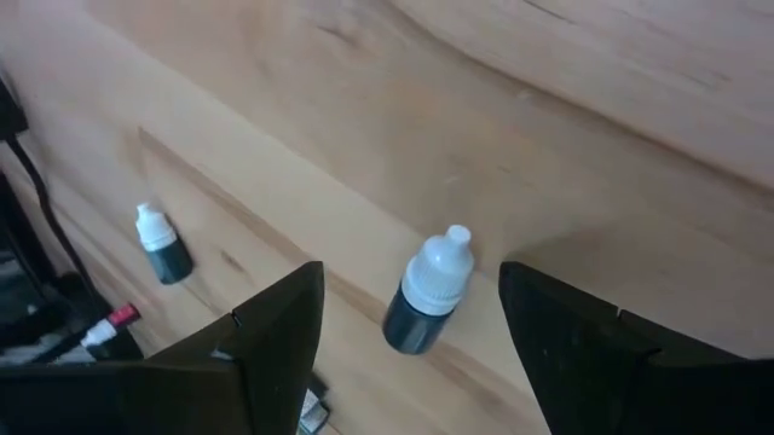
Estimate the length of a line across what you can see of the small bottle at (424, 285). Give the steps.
Physical size ≈ 1.7 cm
Endpoints: (404, 275), (457, 301)
Size in pixels = √((457 − 404)² + (301 − 275)²) = 59 px
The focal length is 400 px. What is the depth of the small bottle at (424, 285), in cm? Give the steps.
Distance = focal length × physical size / size in pixels = 400 × 1.7 / 59 = 11.5 cm
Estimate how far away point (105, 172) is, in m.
0.249
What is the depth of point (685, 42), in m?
0.067
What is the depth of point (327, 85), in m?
0.115
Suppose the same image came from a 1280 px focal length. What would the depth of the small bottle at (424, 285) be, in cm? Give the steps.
Distance = focal length × physical size / size in pixels = 1280 × 1.7 / 59 = 36.9 cm
